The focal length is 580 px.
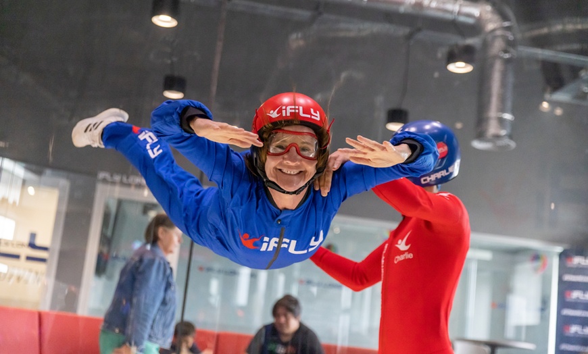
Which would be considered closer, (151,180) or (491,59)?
(151,180)

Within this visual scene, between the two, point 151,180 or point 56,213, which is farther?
point 56,213

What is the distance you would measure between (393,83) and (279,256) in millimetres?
2389

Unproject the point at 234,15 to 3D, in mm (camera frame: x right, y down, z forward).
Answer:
(-400, -1089, 3891)

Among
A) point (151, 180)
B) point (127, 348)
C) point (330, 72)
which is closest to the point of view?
point (151, 180)

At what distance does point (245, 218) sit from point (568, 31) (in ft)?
11.3

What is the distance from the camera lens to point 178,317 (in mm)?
3592

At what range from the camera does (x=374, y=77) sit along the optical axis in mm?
4066

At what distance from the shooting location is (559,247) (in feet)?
14.4

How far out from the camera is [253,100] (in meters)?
3.76

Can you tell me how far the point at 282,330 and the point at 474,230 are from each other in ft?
5.29

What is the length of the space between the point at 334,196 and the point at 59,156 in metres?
2.22

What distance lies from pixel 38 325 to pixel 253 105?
1.87 metres

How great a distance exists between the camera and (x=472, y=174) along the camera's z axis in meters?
4.17

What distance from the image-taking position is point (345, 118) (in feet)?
12.7

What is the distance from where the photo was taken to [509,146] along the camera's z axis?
4242 mm

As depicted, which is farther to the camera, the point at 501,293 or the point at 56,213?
the point at 501,293

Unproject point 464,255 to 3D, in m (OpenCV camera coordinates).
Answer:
(0.68, 0.31, 2.30)

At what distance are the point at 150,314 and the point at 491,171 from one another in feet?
8.50

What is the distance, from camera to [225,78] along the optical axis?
3.82 metres

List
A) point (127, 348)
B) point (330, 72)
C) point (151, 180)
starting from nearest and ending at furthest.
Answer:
point (151, 180) → point (127, 348) → point (330, 72)

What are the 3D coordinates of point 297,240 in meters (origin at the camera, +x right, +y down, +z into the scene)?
(0.01, 0.22, 2.01)

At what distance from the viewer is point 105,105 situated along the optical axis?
3641 mm
